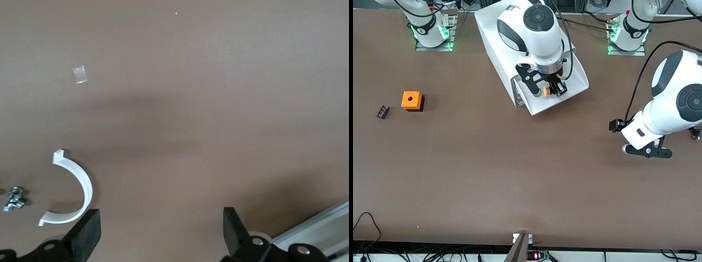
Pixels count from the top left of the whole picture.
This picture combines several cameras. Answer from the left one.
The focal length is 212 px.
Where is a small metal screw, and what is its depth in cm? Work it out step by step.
Pixel: (15, 198)
Edges: (13, 208), (20, 187)
Size in pixels = √((20 − 13)² + (208 − 187)²) = 22 px
Real size ≈ 4.8 cm
Distance from the camera = focal length × real size / size in pixels = 212 × 4.8 / 22 = 46.3 cm
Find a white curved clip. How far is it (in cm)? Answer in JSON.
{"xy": [87, 189], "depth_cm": 46.3}
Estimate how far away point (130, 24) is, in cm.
38.0
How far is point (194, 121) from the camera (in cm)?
43.0
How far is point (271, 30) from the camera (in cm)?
38.0
